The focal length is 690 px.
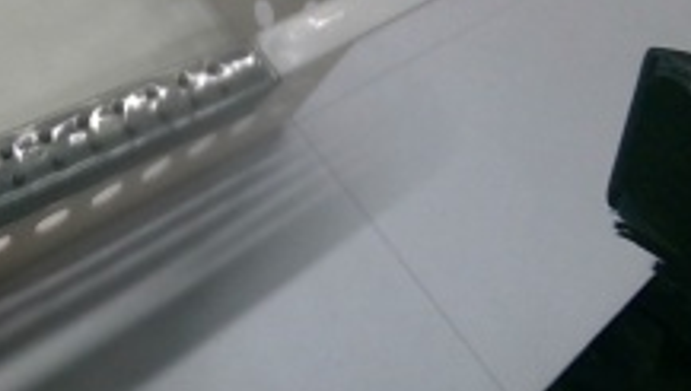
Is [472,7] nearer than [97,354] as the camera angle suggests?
No

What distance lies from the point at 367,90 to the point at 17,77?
0.383 ft

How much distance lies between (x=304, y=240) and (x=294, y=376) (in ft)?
0.13

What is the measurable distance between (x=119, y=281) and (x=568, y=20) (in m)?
0.22

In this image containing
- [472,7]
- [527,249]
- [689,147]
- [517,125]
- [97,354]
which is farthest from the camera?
[472,7]

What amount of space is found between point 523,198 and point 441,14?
8.0cm

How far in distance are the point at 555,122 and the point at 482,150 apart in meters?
0.04

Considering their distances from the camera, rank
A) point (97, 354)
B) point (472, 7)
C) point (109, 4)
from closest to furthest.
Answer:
point (97, 354) < point (109, 4) < point (472, 7)

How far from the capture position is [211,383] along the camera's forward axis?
17.8 centimetres

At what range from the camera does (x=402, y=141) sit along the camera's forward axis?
0.24 m

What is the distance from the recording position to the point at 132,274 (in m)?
0.18

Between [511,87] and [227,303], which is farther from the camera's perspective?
[511,87]

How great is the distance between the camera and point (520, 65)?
282mm

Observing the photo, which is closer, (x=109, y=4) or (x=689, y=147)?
(x=689, y=147)

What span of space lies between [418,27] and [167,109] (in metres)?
0.18

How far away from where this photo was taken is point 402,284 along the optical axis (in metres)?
0.22

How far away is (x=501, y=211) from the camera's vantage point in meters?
0.24

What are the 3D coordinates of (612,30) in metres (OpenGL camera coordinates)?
(0.114, 0.073, -0.318)

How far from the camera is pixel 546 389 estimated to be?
8.69 inches

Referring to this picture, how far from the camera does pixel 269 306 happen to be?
0.634ft

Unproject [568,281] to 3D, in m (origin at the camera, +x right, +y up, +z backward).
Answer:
(0.071, -0.027, -0.243)

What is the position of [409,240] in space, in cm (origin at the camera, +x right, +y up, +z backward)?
(1.9, -1.3, -22.4)

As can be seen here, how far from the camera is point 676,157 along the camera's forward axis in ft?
0.29
